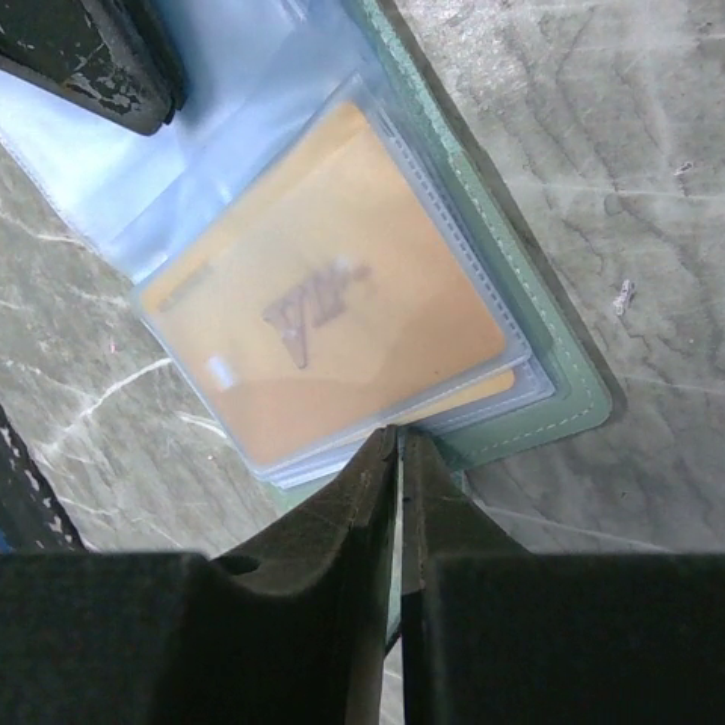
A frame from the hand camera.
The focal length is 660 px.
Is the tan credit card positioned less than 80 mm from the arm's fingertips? Yes
